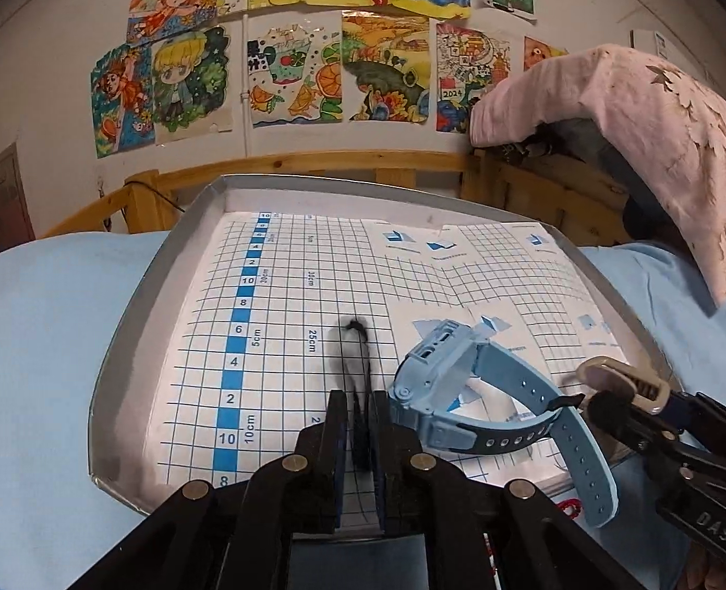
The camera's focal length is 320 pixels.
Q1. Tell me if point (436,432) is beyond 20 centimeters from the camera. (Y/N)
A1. N

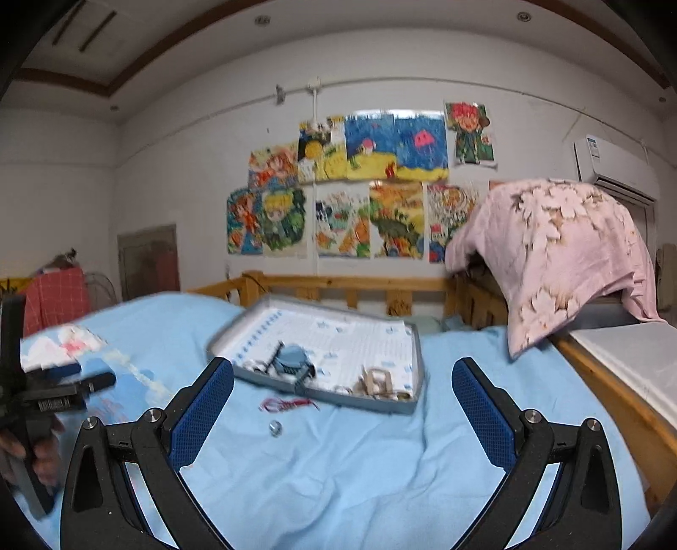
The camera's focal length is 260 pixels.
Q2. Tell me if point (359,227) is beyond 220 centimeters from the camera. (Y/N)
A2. N

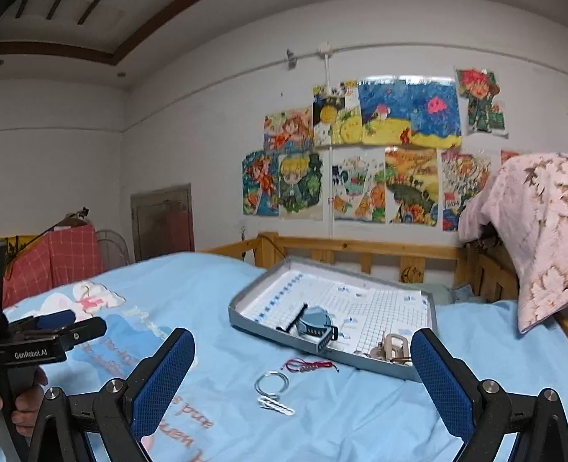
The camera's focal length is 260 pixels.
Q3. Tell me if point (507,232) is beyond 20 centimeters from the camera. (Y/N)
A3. Y

